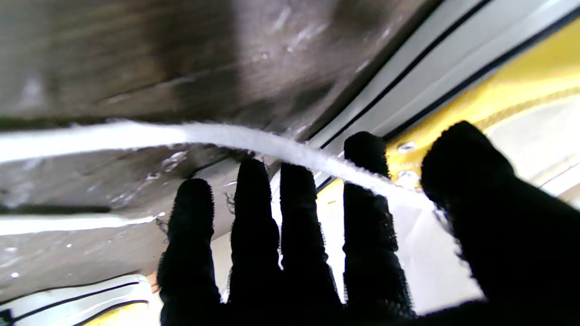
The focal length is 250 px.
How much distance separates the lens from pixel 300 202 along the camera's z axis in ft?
0.357

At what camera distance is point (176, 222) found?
0.323 feet
